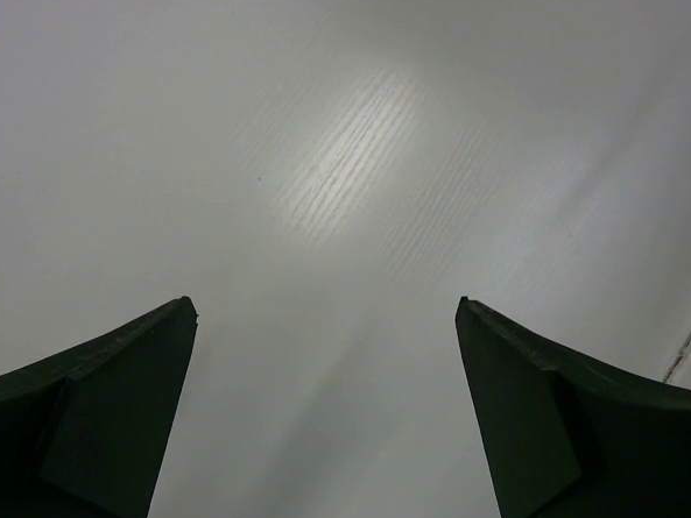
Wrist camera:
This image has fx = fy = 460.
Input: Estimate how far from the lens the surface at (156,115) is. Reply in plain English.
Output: Approximately 306 mm.
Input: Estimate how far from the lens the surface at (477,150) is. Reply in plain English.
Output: Approximately 328 mm.
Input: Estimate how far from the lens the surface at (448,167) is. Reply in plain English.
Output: Approximately 326 mm.
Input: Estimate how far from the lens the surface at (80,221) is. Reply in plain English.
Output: Approximately 300 mm.
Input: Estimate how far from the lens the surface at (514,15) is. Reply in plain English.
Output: Approximately 332 mm.
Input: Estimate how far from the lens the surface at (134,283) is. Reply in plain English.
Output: Approximately 303 mm.
